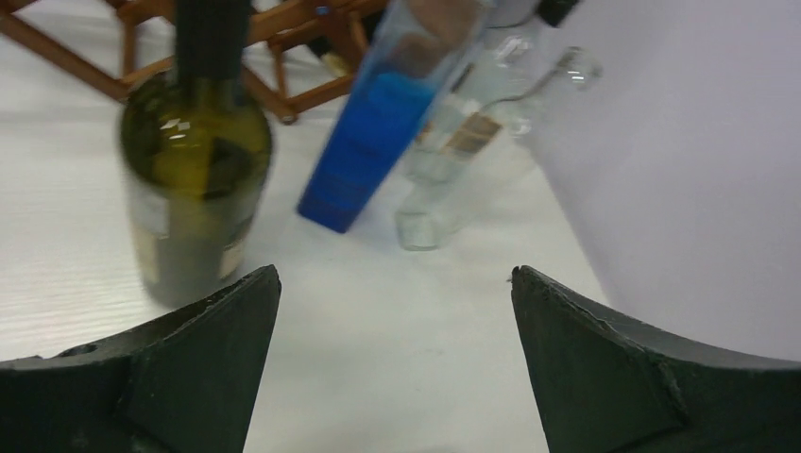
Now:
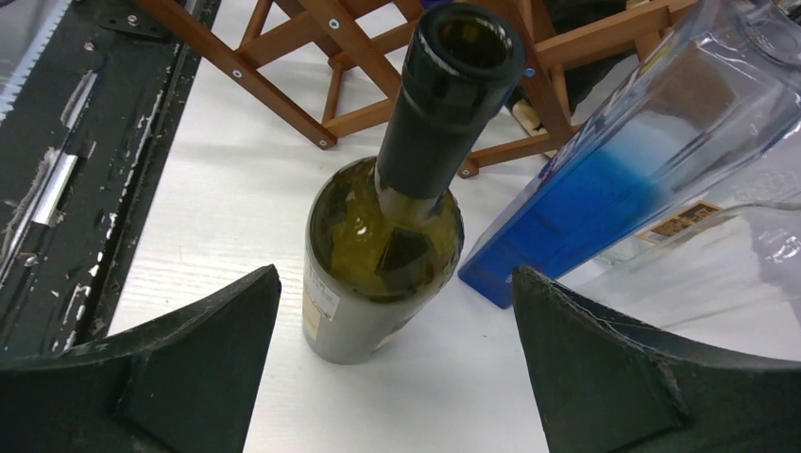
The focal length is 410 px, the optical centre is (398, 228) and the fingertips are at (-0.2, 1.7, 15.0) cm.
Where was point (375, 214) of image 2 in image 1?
[186, 109]
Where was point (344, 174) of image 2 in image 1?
[139, 91]
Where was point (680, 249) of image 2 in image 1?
[475, 159]
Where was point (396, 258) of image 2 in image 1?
[214, 149]
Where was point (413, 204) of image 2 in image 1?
[218, 87]
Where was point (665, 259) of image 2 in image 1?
[465, 169]
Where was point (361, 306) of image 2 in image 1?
[191, 207]
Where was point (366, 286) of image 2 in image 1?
[191, 186]
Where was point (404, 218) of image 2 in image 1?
[214, 103]
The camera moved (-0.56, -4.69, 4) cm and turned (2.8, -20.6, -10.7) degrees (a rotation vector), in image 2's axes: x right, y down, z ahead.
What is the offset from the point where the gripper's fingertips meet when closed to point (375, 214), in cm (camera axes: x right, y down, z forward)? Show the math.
In image 1: (186, 109)
Lens distortion: small
With the camera's turn undone = (186, 109) rotated by (-2.8, 20.6, 10.7) degrees = (371, 121)
Shift in y = 121 − 214 = -93 px
Pixels from centre = 121 − 228 = -107 px
Depth = (focal length × move down − pixels from centre × move ahead) ÷ shift = (410 × (-4.69) − (-107) × 4) ÷ (-93) = (-1922.9 − (-428)) ÷ (-93) = -1494.9 ÷ (-93) = 16.1 cm
Right of the camera = (x − centre x) × depth ÷ focal length = (375 − 398) × 16.1 ÷ 410 = -0.9 cm
Down from the camera = (y − centre y) × depth ÷ focal length = (214 − 228) × 16.1 ÷ 410 = -0.5 cm
From the fingertips = (right, down, depth) − fingertips = (-0.9, -0.5, 16.1) − (-0.2, 1.7, 15.0) = (-0.7, -2.2, 1.1) cm
If I closed now, would that point be between the fingertips? no
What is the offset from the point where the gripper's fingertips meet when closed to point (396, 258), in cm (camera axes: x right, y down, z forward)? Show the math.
In image 1: (214, 149)
Lens distortion: small
With the camera's turn undone = (214, 149) rotated by (-2.8, 20.6, 10.7) degrees = (387, 158)
Shift in y = 158 − 258 = -100 px
Pixels from centre = 158 − 228 = -70 px
Depth = (focal length × move down − pixels from centre × move ahead) ÷ shift = (410 × (-4.69) − (-70) × 4) ÷ (-100) = (-1922.9 − (-280)) ÷ (-100) = -1642.9 ÷ (-100) = 16.4 cm
Right of the camera = (x − centre x) × depth ÷ focal length = (396 − 398) × 16.4 ÷ 410 = -0.1 cm
Down from the camera = (y − centre y) × depth ÷ focal length = (258 − 228) × 16.4 ÷ 410 = 1.2 cm
From the fingertips = (right, down, depth) − fingertips = (-0.1, 1.2, 16.4) − (-0.2, 1.7, 15.0) = (0.1, -0.5, 1.4) cm
If I closed now, would that point be between the fingertips? maybe
